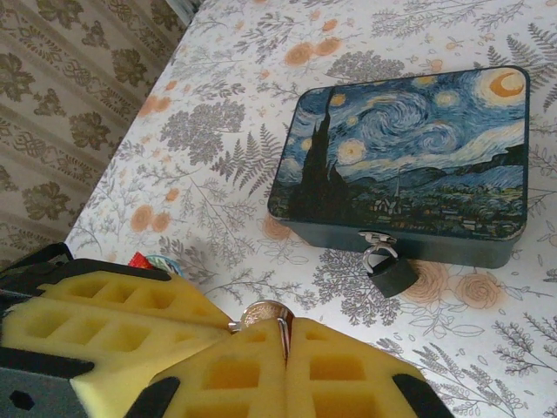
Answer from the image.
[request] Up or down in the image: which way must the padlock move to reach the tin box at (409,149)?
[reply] up
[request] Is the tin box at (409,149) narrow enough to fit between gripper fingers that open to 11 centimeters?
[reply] No.
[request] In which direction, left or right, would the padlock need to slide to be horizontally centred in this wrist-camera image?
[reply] left
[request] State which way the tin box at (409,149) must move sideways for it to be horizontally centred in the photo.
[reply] left
